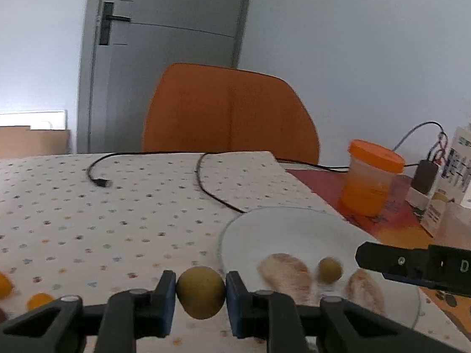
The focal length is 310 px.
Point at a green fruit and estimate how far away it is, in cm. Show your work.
Location: (200, 288)
Edges: (181, 303), (222, 280)
Span in pixels = √((222 - 181)² + (303 - 280)²) = 47 px
Physical span ≈ 2.1 cm
Depth = focal length · physical span / span in pixels = 310 · 2.1 / 47 = 13.9 cm
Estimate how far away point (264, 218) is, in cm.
33.8
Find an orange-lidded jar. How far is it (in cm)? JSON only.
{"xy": [373, 169], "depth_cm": 43.8}
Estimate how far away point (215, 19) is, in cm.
152.8
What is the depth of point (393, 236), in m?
0.43
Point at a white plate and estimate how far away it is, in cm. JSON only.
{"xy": [310, 235], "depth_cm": 34.8}
